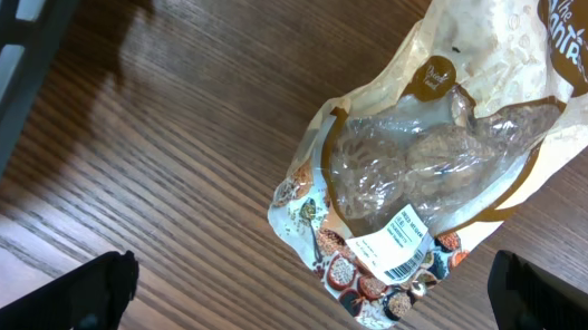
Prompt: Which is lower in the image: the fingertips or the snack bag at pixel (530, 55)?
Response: The fingertips.

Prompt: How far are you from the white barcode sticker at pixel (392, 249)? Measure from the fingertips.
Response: 101 mm.

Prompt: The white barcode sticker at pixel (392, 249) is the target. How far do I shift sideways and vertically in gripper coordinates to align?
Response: Right 42 mm, then down 57 mm.

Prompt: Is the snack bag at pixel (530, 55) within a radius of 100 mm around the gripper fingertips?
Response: No.

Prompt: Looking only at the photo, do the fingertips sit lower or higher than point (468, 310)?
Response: Higher.

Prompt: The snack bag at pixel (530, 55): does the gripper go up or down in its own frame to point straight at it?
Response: Up.

